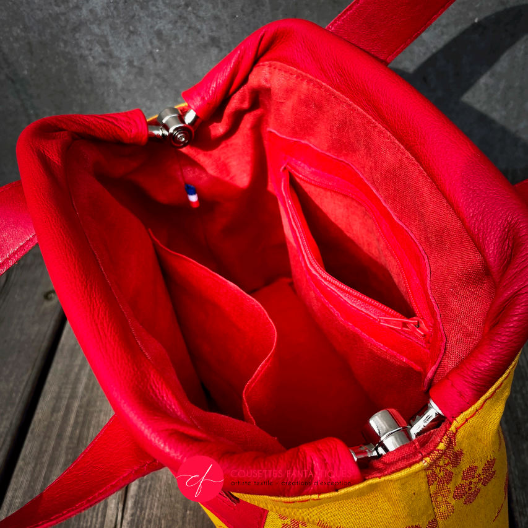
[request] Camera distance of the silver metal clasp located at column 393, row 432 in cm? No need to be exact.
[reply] 31 cm.
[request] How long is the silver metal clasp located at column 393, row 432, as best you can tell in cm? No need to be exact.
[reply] 5 cm.
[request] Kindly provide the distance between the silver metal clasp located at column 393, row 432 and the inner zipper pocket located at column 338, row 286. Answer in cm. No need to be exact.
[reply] 10 cm.
